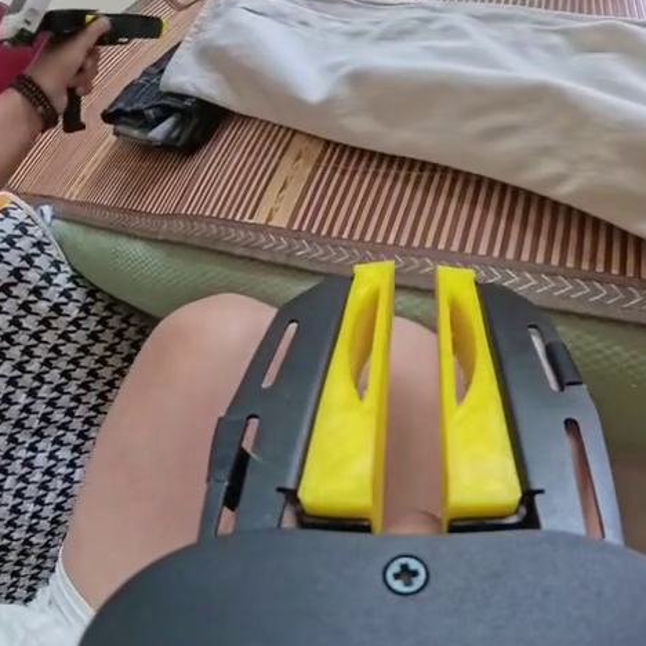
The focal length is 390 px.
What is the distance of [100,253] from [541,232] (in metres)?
0.62

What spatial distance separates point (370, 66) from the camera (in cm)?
38.0

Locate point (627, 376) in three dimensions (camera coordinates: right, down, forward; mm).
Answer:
(231, 48, 235)

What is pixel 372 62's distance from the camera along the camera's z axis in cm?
38.0

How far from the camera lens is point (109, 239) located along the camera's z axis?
22.37 inches

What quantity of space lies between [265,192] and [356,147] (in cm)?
11.8

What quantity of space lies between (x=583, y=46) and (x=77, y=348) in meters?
0.88

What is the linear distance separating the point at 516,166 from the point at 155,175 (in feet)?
1.73

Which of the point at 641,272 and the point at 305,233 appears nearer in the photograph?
the point at 641,272

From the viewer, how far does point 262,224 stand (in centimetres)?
42.5

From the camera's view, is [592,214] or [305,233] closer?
[592,214]

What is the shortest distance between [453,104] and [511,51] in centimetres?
10.8

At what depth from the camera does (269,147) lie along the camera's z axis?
0.46 meters

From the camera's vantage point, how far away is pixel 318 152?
16.81 inches

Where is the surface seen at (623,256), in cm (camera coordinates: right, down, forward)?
(23.4, -5.0, 23.9)

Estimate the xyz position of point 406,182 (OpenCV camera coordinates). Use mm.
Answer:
(80, -139, 361)

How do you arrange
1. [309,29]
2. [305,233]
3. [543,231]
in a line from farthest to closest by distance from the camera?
1. [309,29]
2. [305,233]
3. [543,231]

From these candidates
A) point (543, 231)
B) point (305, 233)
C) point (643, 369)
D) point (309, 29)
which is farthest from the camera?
point (309, 29)

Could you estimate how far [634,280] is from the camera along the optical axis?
0.752 ft

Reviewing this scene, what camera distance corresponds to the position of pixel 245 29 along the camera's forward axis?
482 mm

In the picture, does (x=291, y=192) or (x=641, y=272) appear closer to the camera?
(x=641, y=272)

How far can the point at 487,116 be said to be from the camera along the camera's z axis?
0.31m

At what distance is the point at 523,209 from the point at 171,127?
50.0cm
